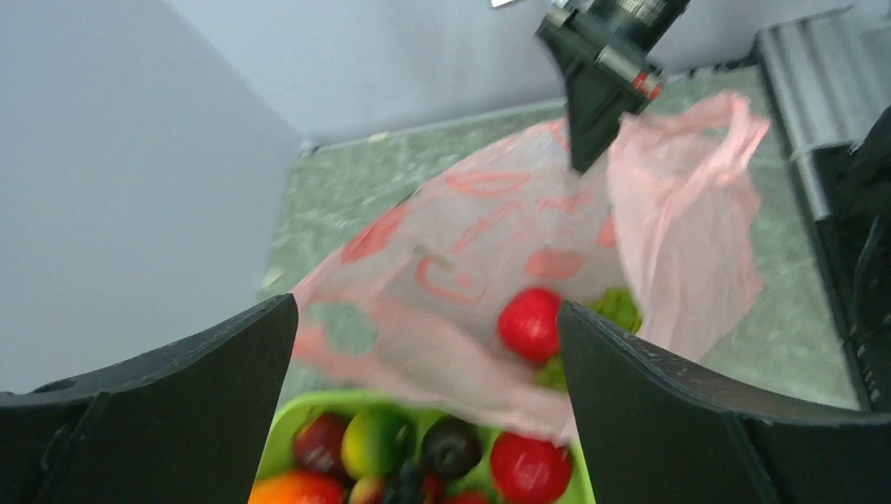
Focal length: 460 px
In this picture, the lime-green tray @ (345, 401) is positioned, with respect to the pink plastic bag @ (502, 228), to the left.
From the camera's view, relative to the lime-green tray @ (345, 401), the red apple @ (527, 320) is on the right.
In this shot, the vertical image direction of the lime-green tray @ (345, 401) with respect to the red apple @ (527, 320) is down.
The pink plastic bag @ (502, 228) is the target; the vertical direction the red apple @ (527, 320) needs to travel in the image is up.
